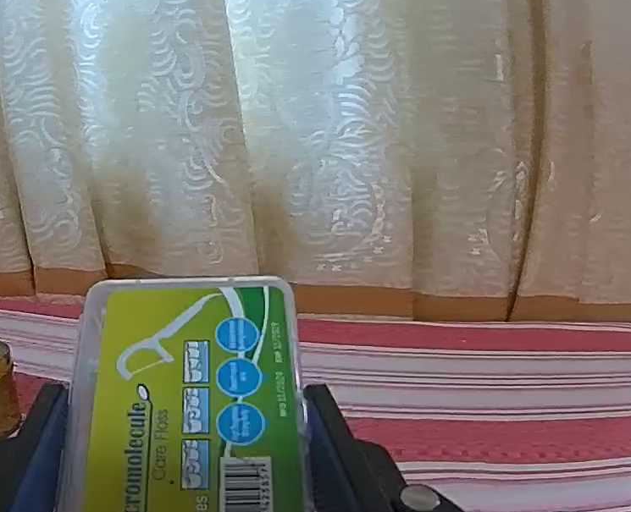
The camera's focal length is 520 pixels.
Q1. depth of the green label at (x=189, y=440)
Reply in plain English.
A1. Relative to the camera, the green label at (x=189, y=440) sits at a depth of 9.6 cm.

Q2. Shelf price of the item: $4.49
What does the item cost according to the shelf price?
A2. $4.49

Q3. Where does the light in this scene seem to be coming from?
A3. Through the curtain, from behind

Q4. need distance the green label at (x=189, y=440) to the surface at (x=309, y=59)
Reply in plain English.
A4. The green label at (x=189, y=440) and the surface at (x=309, y=59) sit about 41.4 cm from each other.

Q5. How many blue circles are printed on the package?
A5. Three

Q6. Between the surface at (x=397, y=271) and the surface at (x=25, y=155), how far is it? Reply in plain English.
A6. The real-world distance between the surface at (x=25, y=155) and the surface at (x=397, y=271) is approximately 38.4 cm.

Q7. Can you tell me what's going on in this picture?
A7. A gripper holds a clear plastic box of floss picks with a green label above a striped pink and white cloth, with a pale patterned curtain behind.

